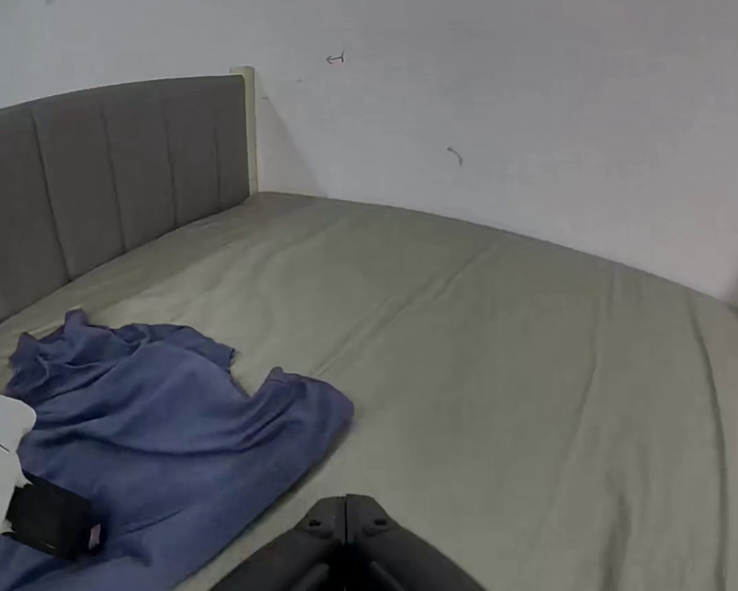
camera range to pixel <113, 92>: 59.7cm
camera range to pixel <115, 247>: 68.5cm
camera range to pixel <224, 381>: 38.0cm
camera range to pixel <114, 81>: 115.5cm
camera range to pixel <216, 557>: 23.0cm
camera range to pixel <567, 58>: 71.9cm
